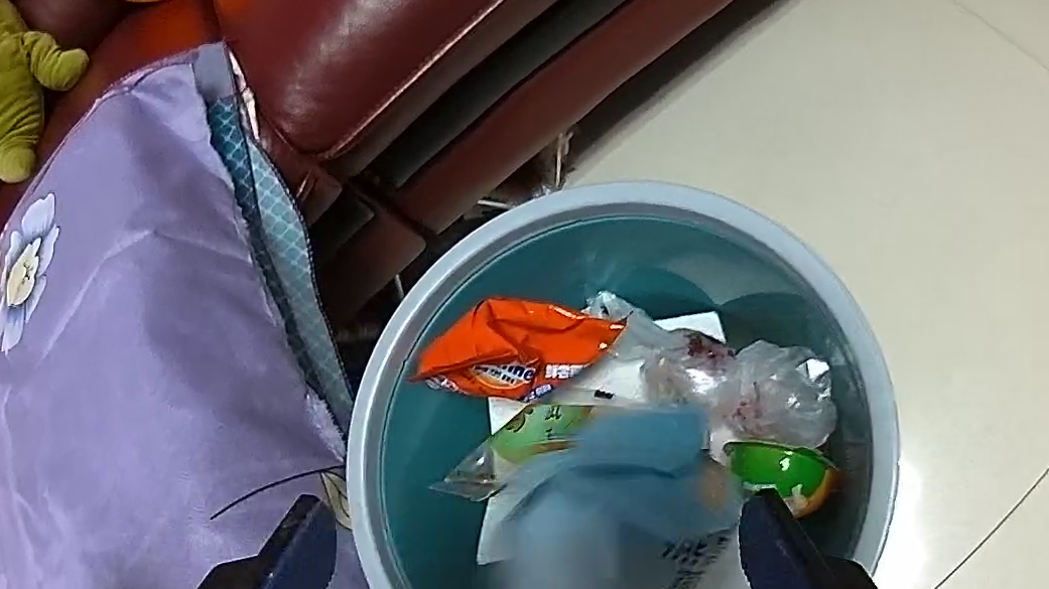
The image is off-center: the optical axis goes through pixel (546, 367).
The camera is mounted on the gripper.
With axes x right, y down, z forward, give the vector in cm that goes from the camera to the orange snack wrapper.
[-1.2, 0.5, 27.8]

